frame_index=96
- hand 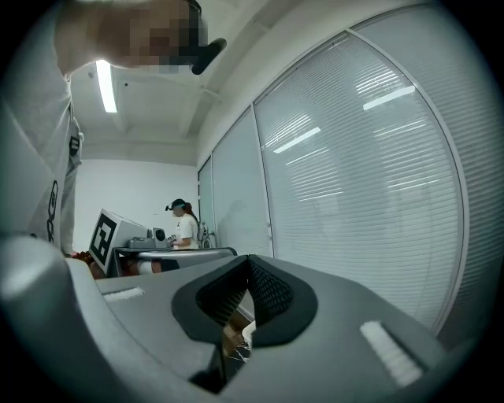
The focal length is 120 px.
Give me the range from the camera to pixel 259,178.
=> 98 cm
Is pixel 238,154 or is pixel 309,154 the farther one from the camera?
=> pixel 238,154
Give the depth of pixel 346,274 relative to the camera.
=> 46 cm
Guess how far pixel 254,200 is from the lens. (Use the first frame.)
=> 103 cm
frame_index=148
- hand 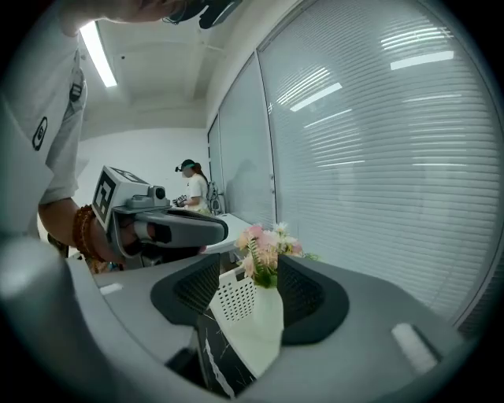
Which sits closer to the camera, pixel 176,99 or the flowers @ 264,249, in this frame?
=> the flowers @ 264,249
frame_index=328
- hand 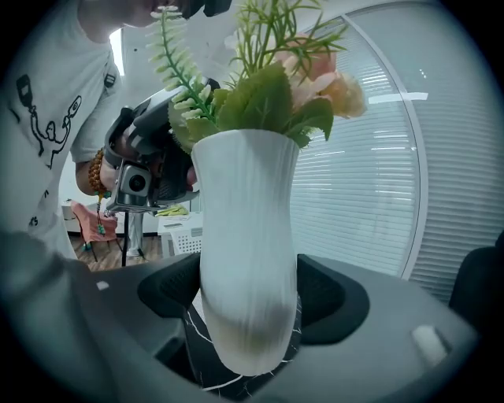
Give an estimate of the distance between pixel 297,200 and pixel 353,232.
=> 31 cm
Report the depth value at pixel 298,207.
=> 60 cm
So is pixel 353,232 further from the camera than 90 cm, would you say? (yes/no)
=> no
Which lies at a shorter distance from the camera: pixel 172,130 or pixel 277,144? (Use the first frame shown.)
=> pixel 277,144
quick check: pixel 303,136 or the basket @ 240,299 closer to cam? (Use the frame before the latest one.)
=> the basket @ 240,299
